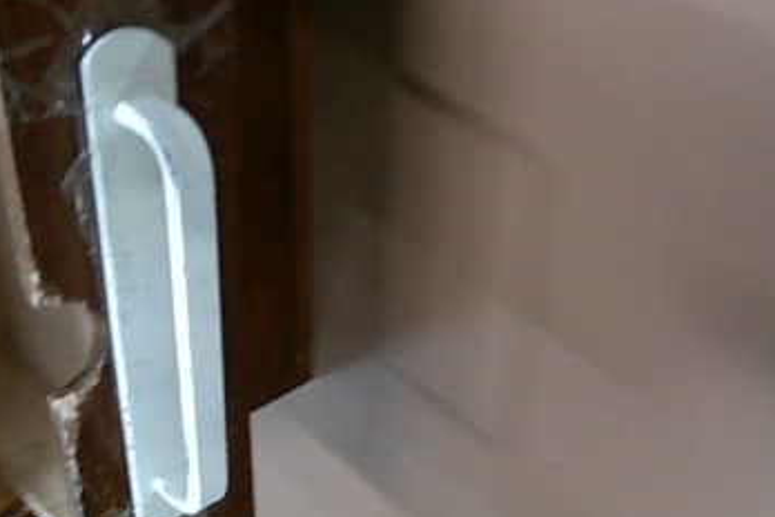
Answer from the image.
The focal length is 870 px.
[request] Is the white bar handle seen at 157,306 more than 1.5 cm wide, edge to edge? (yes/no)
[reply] Yes.
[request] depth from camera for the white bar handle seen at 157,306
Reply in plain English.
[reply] Seen from the camera, the white bar handle seen at 157,306 lies at a depth of 29.9 cm.
